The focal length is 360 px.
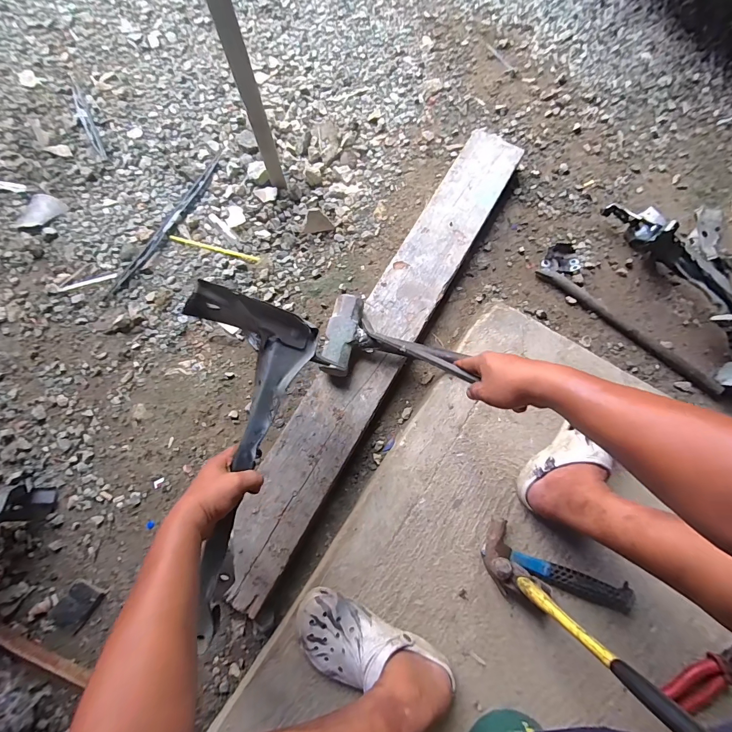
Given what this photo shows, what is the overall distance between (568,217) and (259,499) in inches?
41.67

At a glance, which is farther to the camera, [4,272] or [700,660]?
[4,272]

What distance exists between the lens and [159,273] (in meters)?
0.956

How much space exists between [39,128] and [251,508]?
1343 millimetres

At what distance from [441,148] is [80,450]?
123.5 cm

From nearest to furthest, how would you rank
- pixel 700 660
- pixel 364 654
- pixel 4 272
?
pixel 364 654 → pixel 700 660 → pixel 4 272

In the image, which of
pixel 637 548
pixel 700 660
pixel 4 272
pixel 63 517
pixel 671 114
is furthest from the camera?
pixel 671 114

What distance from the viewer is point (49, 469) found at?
81.5 centimetres

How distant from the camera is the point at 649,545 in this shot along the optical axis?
50.8 cm

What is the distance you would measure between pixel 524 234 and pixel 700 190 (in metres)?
0.536

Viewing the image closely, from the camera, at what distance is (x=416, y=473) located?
2.354 feet

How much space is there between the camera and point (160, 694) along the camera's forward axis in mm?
292

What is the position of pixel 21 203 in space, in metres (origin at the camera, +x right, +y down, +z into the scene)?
(-0.989, -0.466, 1.024)

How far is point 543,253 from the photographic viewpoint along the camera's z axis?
941 mm

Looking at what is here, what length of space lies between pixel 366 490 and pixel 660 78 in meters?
1.531

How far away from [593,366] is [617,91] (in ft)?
3.148

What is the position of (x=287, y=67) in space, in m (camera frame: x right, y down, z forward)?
(-0.255, -0.973, 1.164)

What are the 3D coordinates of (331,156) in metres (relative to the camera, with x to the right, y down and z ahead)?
(-0.099, -0.613, 1.043)

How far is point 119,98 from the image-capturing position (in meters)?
1.124

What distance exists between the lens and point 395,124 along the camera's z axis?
1.085 meters

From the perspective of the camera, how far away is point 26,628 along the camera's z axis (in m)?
0.708

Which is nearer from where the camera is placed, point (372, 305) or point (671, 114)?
point (372, 305)
